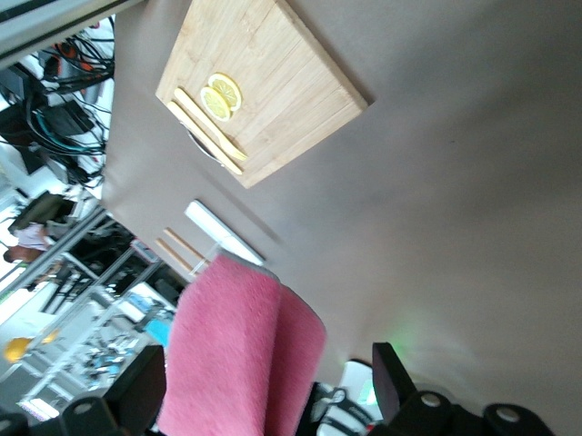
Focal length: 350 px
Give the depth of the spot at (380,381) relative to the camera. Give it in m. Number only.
0.133
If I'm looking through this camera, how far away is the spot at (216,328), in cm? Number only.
27.0
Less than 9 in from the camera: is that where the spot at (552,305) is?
No
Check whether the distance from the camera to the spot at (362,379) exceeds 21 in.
Yes
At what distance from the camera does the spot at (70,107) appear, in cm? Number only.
89.2
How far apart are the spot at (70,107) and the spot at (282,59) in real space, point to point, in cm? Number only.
74.1
